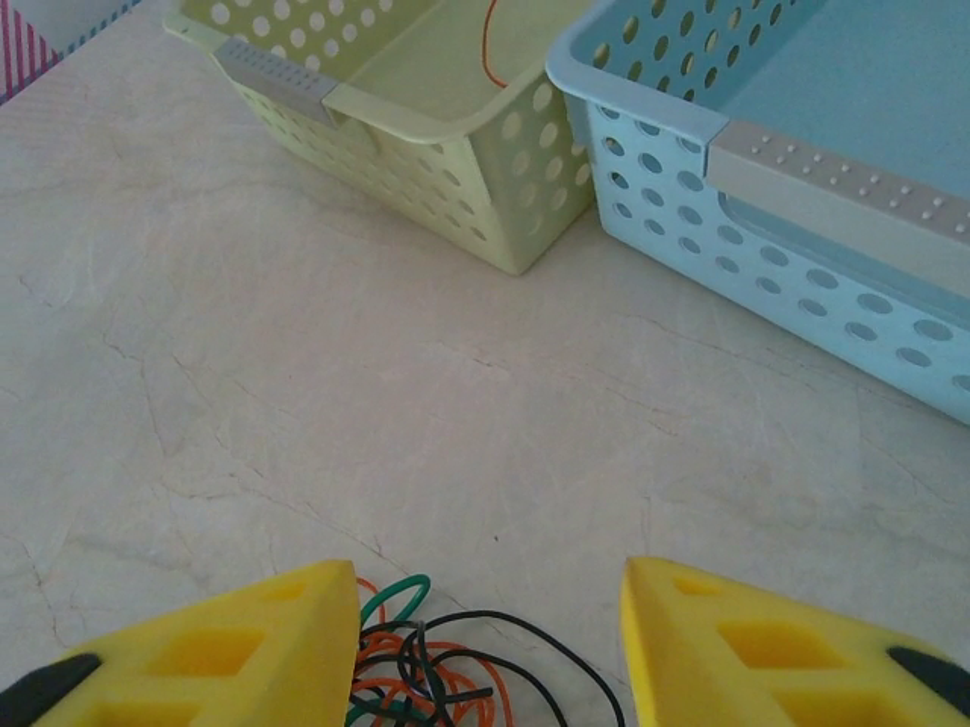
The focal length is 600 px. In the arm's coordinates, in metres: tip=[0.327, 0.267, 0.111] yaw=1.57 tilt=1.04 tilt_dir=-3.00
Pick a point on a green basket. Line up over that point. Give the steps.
Green basket: pixel (449, 147)
Where the gripper would land: (566, 661)
Gap right in the picture: about -0.016 m
Gap up in the picture: about 0.139 m
Picture right, in the arm's axes = (cos(yaw), sin(yaw)) = (cos(1.57), sin(1.57)) = (0.001, 1.000)
Picture up, in the arm's axes = (-sin(yaw), cos(yaw)) = (-1.000, 0.001)
Move = gap right * picture right + gap up * picture up = -0.016 * (0.001, 1.000) + 0.139 * (-1.000, 0.001) = (-0.139, -0.016) m
New position = tip + move = (0.327, 0.267) + (-0.139, -0.016) = (0.188, 0.251) m
Length of the move = sqrt((-0.139)^2 + (-0.016)^2) = 0.140 m
Already lined up (within 0.02 m)? 0.140 >= 0.02, so no
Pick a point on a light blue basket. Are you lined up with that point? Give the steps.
Light blue basket: pixel (766, 208)
Where the gripper would land: (566, 661)
Gap right in the picture: about 0.066 m
Gap up in the picture: about 0.088 m
Picture right, in the arm's axes = (cos(yaw), sin(yaw)) = (cos(1.57), sin(1.57)) = (0.001, 1.000)
Picture up, in the arm's axes = (-sin(yaw), cos(yaw)) = (-1.000, 0.001)
Move = gap right * picture right + gap up * picture up = 0.066 * (0.001, 1.000) + 0.088 * (-1.000, 0.001) = (-0.088, 0.066) m
New position = tip + move = (0.327, 0.267) + (-0.088, 0.066) = (0.239, 0.333) m
Length of the move = sqrt((-0.088)^2 + 0.066^2) = 0.110 m
Lined up (within 0.02 m)? 0.110 >= 0.02, so no
